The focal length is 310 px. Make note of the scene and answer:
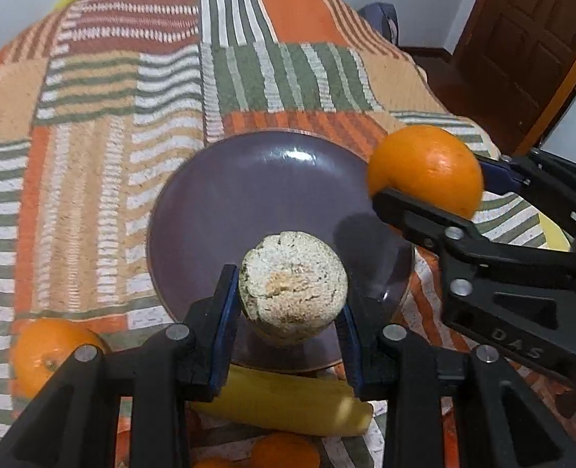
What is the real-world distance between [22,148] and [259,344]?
28.8 centimetres

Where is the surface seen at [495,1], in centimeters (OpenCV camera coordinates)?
(128.0, -134.7, 118.2)

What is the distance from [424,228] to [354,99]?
27.5 cm

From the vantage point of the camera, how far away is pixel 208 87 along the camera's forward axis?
0.978 ft

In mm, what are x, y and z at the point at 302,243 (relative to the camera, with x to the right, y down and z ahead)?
(5, 3, 100)

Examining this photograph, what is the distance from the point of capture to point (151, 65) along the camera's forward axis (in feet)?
0.97

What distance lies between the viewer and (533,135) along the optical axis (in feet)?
3.02

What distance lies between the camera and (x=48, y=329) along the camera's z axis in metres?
0.14

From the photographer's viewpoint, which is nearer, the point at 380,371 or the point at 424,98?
the point at 380,371

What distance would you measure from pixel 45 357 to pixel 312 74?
0.37 meters

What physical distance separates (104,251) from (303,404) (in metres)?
0.17

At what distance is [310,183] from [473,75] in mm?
2079

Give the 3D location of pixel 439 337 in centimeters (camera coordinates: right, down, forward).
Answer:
(11.0, 7.9, 20.3)

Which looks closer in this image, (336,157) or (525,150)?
(336,157)

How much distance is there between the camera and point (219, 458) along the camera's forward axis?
14.9 centimetres

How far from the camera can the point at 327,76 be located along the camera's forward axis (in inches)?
13.39

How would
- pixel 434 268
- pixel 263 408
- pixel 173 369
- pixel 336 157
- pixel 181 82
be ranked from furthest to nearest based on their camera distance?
pixel 181 82
pixel 336 157
pixel 434 268
pixel 263 408
pixel 173 369

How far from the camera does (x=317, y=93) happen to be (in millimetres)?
328

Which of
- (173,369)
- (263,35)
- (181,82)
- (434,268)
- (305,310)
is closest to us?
(173,369)

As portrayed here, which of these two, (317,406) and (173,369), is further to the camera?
(317,406)

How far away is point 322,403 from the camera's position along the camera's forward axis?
15.1 cm

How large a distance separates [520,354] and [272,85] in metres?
0.33

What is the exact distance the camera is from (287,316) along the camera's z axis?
90 millimetres
